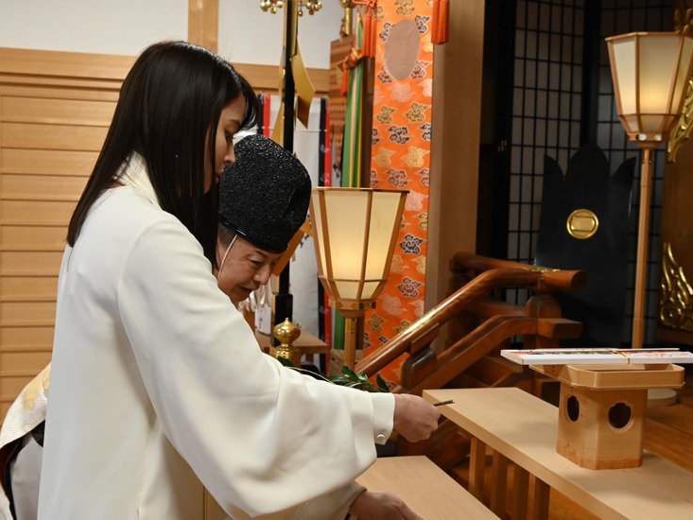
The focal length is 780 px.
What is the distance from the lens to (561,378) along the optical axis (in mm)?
1999

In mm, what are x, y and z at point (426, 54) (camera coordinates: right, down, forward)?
(550, -1408, 5365)

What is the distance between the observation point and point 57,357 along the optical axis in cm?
141

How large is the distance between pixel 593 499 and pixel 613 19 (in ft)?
20.7

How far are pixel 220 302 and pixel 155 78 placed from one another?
435mm

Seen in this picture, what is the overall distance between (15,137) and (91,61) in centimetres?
79

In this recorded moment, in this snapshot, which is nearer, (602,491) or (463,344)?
(602,491)

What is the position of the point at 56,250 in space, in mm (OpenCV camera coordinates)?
(-2176, -74, 5868)

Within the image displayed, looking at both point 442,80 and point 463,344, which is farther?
point 442,80

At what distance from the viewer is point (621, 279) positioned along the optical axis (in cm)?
537

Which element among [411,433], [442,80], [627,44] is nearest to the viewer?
[411,433]

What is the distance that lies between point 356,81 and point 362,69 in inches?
3.9

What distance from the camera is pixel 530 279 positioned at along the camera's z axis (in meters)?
4.36

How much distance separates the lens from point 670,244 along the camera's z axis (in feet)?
22.4

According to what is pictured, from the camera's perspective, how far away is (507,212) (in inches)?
282

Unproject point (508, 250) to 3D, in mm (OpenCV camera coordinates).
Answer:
(1497, -92, 7258)

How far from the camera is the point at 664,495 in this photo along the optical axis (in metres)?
1.79

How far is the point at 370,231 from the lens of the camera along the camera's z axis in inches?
120

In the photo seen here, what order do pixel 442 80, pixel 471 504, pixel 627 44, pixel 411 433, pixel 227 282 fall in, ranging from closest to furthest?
pixel 411 433, pixel 227 282, pixel 471 504, pixel 627 44, pixel 442 80

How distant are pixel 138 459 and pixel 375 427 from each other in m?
0.44

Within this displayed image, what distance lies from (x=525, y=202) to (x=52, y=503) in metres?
6.29

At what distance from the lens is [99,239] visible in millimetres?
1362

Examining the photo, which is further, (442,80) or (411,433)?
(442,80)
